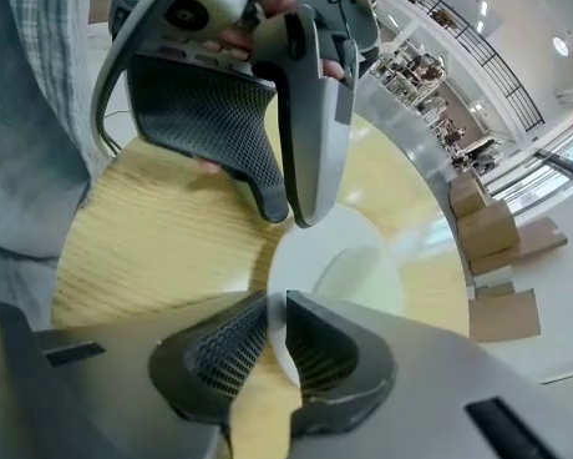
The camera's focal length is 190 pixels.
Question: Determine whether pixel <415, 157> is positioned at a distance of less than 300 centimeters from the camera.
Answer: Yep.

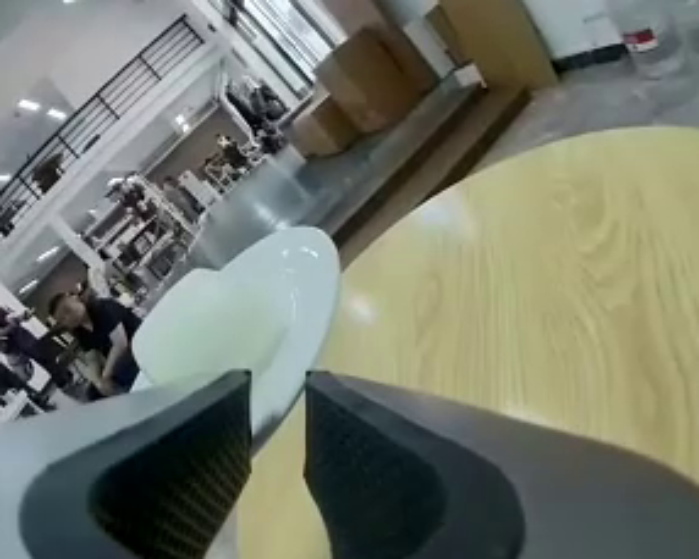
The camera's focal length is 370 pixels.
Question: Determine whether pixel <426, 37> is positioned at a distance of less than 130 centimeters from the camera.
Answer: Nope.

